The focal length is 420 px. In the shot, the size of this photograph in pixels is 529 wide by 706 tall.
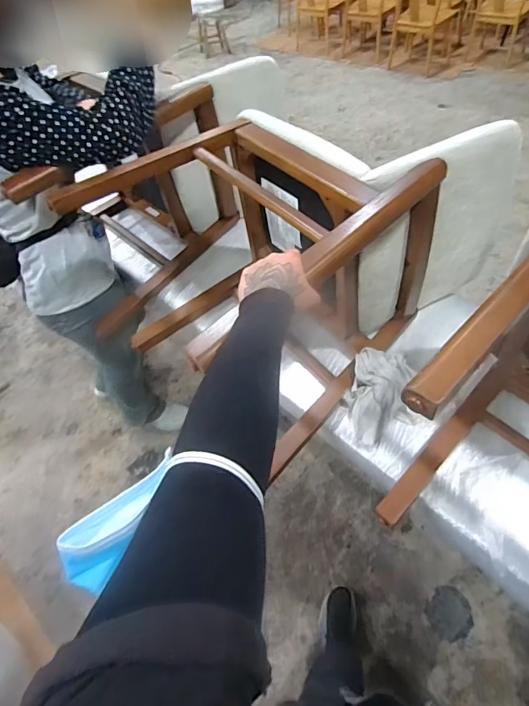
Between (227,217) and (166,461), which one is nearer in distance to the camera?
(166,461)

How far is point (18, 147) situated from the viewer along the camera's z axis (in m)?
0.78

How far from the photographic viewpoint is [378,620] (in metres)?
1.31

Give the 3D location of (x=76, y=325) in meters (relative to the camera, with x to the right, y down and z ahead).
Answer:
(-0.500, -0.082, 1.179)

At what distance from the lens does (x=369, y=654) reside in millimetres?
1273

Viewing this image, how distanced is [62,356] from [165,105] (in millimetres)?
1267

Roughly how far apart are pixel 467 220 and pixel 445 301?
0.27 m

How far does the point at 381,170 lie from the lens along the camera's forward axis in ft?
2.23

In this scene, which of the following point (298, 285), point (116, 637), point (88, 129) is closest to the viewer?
point (116, 637)

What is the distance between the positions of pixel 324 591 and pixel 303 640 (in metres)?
0.13

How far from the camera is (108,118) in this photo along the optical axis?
80.4 cm

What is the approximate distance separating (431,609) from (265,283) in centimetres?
122.7

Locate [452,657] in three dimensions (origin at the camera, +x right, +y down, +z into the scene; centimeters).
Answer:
(50.9, 80.5, 122.3)

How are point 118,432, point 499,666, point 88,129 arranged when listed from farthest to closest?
point 118,432, point 499,666, point 88,129

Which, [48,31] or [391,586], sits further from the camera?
[391,586]

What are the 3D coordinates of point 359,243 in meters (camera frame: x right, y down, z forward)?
(0.147, -0.171, 0.631)

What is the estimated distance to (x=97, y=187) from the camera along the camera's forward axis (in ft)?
2.61

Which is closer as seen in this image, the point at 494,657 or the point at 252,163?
the point at 252,163

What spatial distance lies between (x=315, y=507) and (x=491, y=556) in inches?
32.18

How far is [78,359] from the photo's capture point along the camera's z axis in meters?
1.90

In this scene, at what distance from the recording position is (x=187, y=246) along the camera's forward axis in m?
1.30

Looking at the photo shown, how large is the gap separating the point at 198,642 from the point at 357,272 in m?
0.72

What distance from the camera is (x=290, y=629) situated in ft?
4.30
